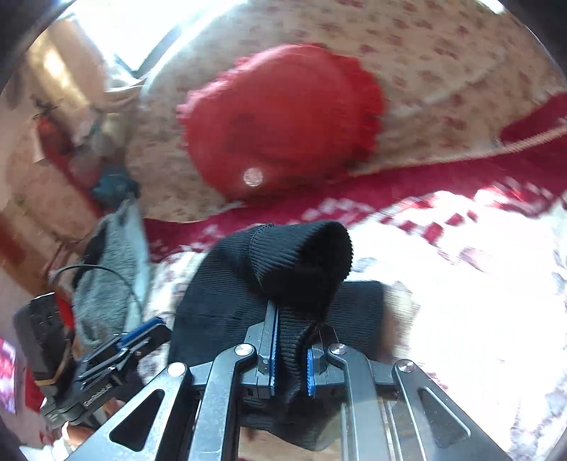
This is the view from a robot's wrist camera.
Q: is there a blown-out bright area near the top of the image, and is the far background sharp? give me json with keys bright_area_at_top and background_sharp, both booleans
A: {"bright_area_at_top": true, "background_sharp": false}
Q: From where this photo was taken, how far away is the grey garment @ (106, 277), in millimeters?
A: 439 millimeters.
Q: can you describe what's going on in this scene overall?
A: a two-jawed gripper is reaching in from the bottom and holding a piece of dark ribbed fabric over a patterned, light-coloured surface that looks like a bed. behind it there's a round cushion and some floral fabric, with a blurry grey cloth and other clutter off to the left. another black device with metal parts sticks in at the lower left.
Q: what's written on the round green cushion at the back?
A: the cushion is red, not green, and i can't see any writing on it
